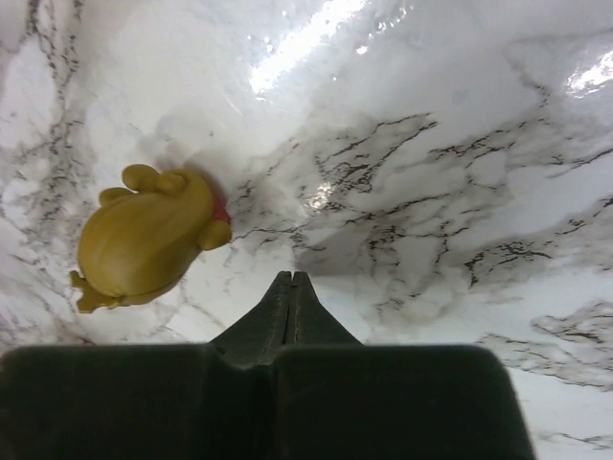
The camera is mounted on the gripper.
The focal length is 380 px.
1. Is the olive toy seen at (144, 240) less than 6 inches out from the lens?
Yes
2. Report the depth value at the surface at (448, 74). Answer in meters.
Approximately 0.094 meters
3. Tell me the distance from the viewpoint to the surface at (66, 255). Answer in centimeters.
Approximately 22.9 centimeters
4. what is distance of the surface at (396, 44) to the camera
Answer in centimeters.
Approximately 9.5 centimeters
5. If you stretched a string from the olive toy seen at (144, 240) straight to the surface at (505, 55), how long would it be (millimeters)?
Approximately 109 millimeters
